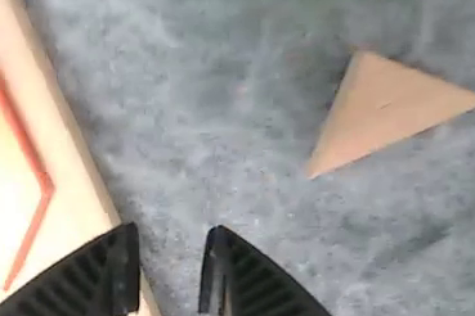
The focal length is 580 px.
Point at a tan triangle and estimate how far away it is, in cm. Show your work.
Position in the image: (389, 100)
Endpoints: (361, 50), (400, 140)
Span in the image = √((400 − 361)² + (140 − 50)²) = 98 px
True span ≈ 2.7 cm
Depth = focal length × true span ÷ span in the image = 580 × 2.7 ÷ 98 = 16.0 cm
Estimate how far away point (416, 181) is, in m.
0.162
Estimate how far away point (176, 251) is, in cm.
17.5
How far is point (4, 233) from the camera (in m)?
0.168
